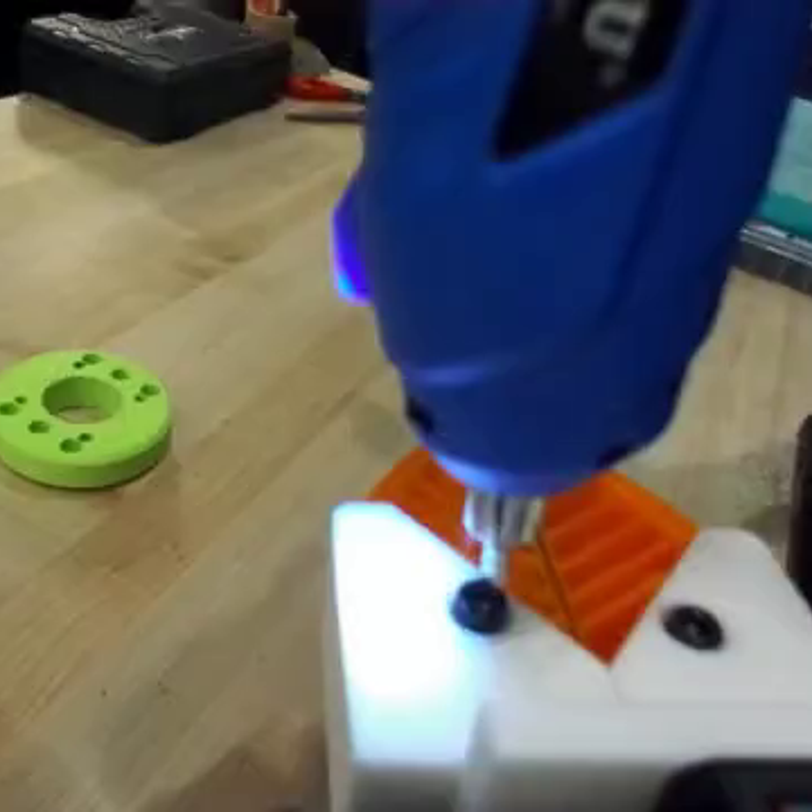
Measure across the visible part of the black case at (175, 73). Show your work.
Real size ≈ 26.2 cm
Endpoints: (21, 73), (287, 73)
Apparent size = 287 − 21 = 266 px
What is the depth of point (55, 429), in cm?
37.9
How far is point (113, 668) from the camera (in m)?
0.311
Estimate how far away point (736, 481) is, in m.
0.484
